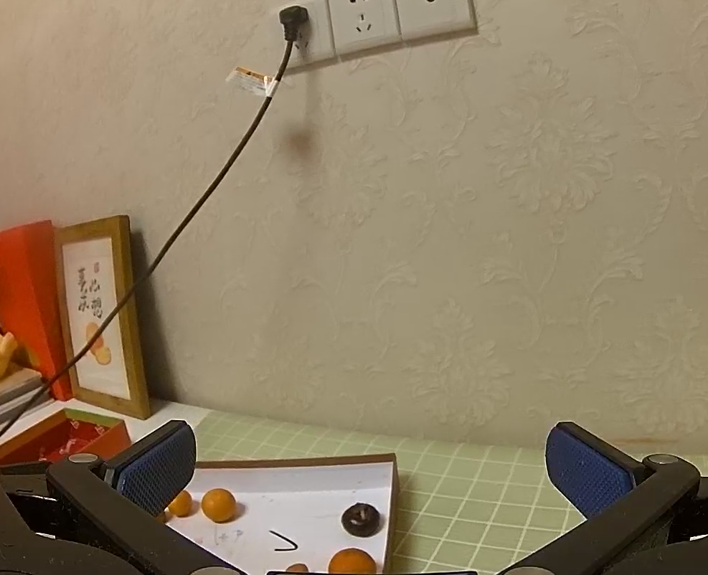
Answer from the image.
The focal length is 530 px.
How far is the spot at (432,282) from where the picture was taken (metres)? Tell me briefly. 0.626 m, roughly.
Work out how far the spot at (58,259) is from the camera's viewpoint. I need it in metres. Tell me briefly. The camera is 0.936 m from the spot at (58,259).
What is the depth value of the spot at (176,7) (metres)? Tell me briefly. It's roughly 0.695 m from the lens.
